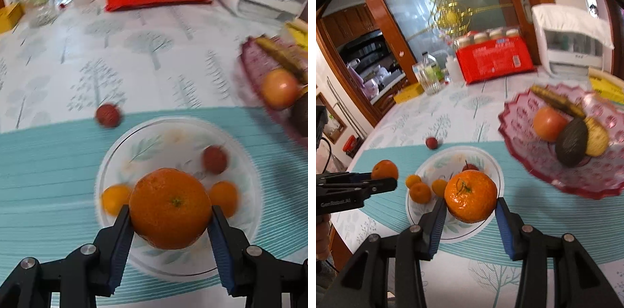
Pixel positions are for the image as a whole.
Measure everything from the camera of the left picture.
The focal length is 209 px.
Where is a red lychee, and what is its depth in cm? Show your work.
Location: (215, 159)
Edge pixels: (212, 174), (217, 145)
Span in the image = √((217 - 212)² + (174 - 145)²) = 29 px
Real span ≈ 3.4 cm
Depth = focal length × real span / span in the image = 209 × 3.4 / 29 = 24.5 cm
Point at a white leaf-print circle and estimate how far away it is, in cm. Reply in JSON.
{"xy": [236, 168], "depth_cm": 25.8}
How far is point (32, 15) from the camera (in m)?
0.323
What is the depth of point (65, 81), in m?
0.285
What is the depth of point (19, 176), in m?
0.213
